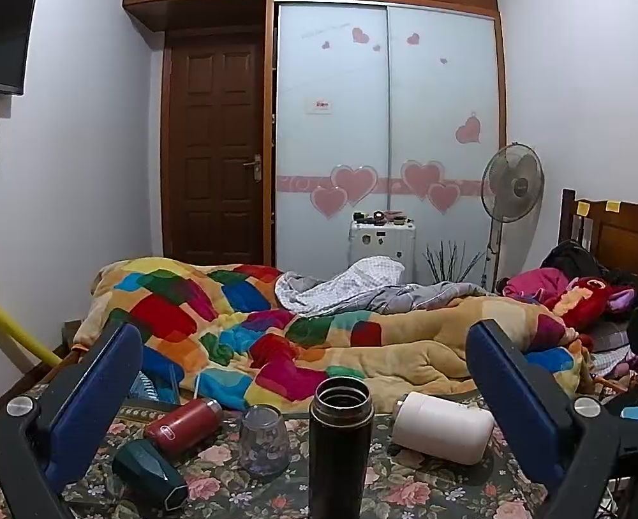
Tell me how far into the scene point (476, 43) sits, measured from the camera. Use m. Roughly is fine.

Roughly 2.11m.

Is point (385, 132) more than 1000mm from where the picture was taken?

Yes.

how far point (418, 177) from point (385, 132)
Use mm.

Roughly 341mm.

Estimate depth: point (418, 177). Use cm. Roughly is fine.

Roughly 232cm.

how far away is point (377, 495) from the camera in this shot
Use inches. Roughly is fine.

Roughly 17in.

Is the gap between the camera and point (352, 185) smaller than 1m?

No.

